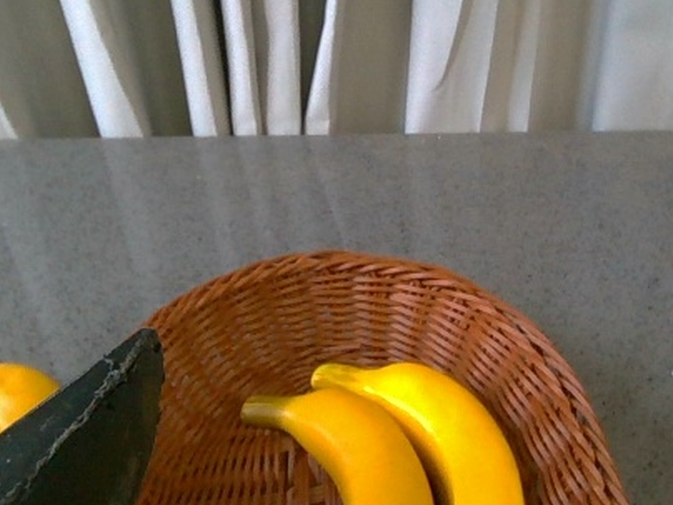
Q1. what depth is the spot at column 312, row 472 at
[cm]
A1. 34.0

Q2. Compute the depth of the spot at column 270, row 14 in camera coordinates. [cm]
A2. 58.3

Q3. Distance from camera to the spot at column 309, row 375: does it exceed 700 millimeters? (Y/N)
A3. N

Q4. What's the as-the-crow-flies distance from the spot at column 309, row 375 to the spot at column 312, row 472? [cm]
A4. 6.4

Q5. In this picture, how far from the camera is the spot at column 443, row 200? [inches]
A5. 21.8

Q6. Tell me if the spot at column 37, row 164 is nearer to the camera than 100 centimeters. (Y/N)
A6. Y

